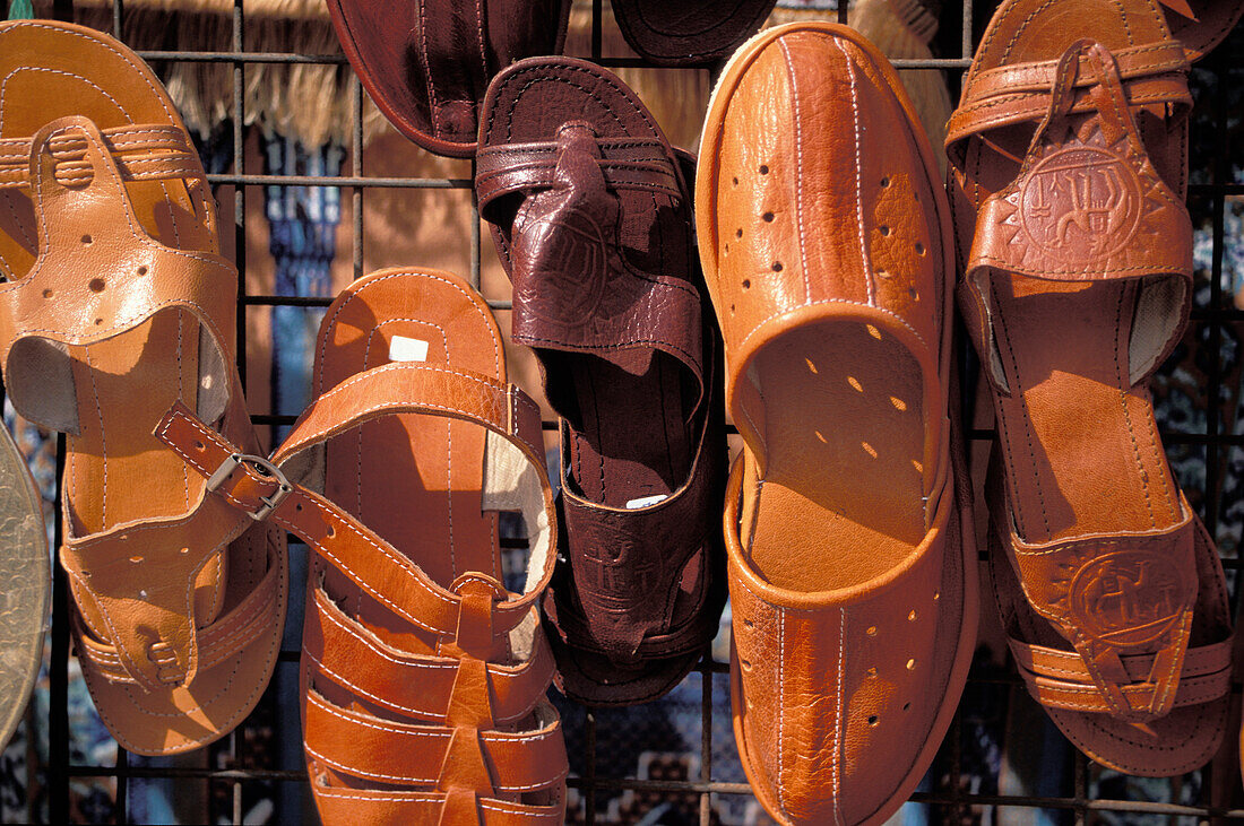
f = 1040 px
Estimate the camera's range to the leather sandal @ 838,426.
approx. 0.378 m

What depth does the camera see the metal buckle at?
approx. 0.384 m

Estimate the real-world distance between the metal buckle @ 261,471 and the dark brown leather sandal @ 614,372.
approx. 0.137 m

